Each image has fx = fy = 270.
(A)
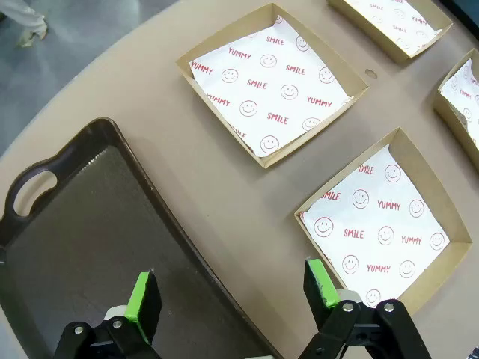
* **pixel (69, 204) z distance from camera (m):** 0.27
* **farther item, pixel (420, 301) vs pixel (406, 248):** pixel (406, 248)
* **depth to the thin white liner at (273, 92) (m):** 0.27
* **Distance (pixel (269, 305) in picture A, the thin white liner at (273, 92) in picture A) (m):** 0.21
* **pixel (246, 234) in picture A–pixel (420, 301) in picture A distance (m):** 0.18
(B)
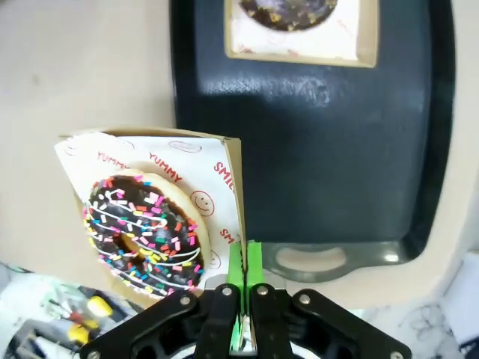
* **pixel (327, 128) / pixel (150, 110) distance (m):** 0.19
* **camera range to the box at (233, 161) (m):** 0.13
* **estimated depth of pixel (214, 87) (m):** 0.26
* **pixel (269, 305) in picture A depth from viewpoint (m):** 0.24
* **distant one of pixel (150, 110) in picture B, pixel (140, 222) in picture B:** pixel (150, 110) in picture B
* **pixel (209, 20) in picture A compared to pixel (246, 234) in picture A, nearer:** pixel (246, 234) in picture A
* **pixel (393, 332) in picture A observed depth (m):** 0.07
